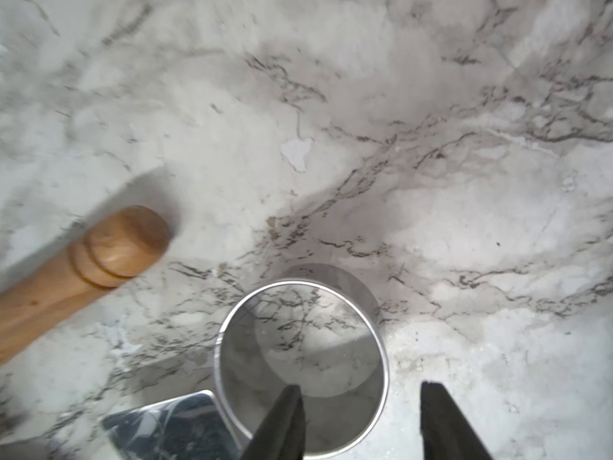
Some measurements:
pixel x=258, y=299 camera distance - 173mm
camera-to-pixel x=584, y=55 distance - 124mm
depth at pixel x=506, y=7 - 130mm
pixel x=402, y=124 z distance from camera - 146mm
pixel x=191, y=261 depth - 180mm
pixel x=338, y=21 range from camera - 148mm
depth of pixel x=107, y=168 - 185mm
